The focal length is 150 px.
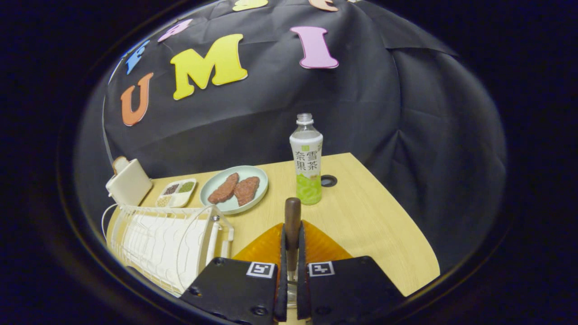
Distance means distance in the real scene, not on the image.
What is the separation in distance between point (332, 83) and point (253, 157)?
478mm

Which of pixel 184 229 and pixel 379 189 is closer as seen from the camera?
pixel 184 229

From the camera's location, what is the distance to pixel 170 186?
0.40 m

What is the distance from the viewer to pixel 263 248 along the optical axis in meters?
0.09

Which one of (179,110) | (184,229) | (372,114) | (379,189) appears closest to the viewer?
(184,229)

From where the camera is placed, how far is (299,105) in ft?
1.66

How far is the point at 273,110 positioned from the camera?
1.653 ft

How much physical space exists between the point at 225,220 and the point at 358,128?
620 millimetres

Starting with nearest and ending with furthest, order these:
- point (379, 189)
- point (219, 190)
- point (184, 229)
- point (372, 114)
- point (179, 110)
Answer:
point (184, 229) < point (379, 189) < point (219, 190) < point (179, 110) < point (372, 114)

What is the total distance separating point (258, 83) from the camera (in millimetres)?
440

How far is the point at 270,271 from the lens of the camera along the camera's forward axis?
0.191 feet

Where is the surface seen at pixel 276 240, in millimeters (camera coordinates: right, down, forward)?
(-14, 70, 106)

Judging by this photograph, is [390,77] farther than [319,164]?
Yes

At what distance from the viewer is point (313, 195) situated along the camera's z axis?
289 mm

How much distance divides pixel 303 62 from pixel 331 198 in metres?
0.54

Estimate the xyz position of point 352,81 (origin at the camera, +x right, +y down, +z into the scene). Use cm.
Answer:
(24.7, -40.5, 46.7)

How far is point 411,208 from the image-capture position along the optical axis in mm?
566

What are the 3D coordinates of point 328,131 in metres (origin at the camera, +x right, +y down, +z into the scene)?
(0.148, -0.168, 0.571)

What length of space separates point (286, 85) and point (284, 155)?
1.081 feet

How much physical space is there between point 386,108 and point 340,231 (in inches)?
25.28

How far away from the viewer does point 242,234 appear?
0.823 feet

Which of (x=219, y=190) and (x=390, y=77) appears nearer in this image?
(x=219, y=190)

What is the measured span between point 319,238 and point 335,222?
6.78 inches
